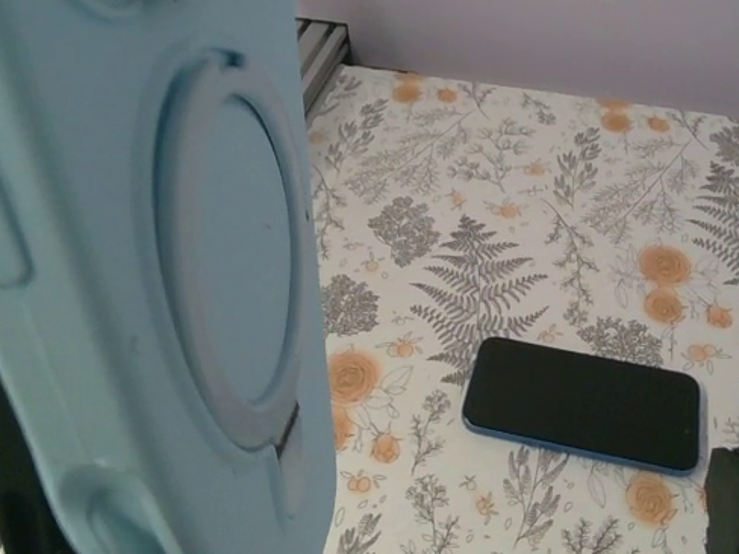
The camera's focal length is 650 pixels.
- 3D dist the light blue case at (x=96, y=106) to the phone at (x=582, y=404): 392 millimeters
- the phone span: 147 millimeters
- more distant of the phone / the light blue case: the phone
